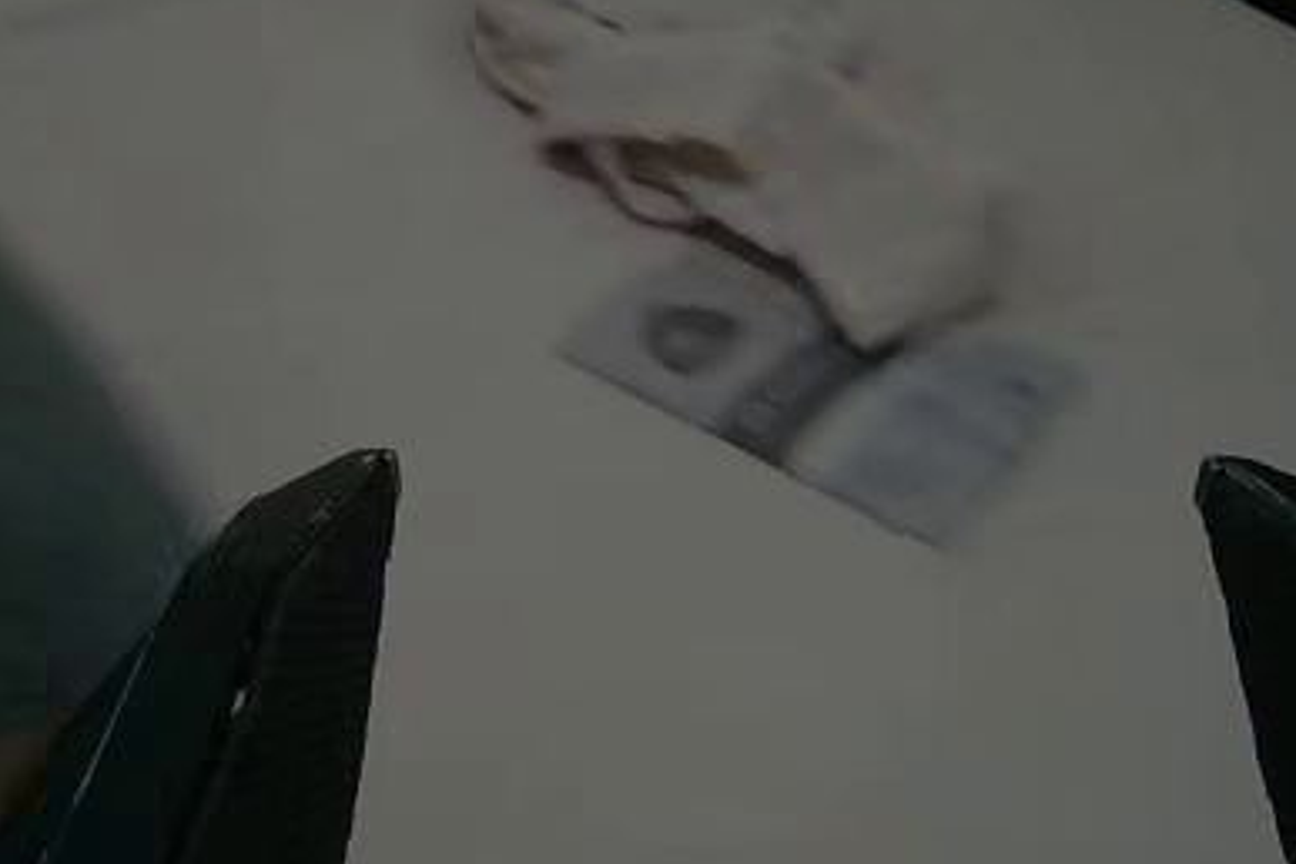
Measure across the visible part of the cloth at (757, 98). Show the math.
Physical size ≈ 13.5 cm
Opposite edges: (684, 226), (811, 5)
Size in the image = √((811 − 684)² + (226 − 5)²) = 255 px
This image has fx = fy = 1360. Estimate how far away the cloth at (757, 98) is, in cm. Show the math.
Depth = focal length × physical size / size in the image = 1360 × 13.5 / 255 = 72.0 cm
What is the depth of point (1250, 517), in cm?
10.5
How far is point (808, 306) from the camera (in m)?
0.66
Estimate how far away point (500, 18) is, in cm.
80.7
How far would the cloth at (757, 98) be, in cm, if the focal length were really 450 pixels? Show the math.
Depth = focal length × physical size / size in the image = 450 × 13.5 / 255 = 23.8 cm
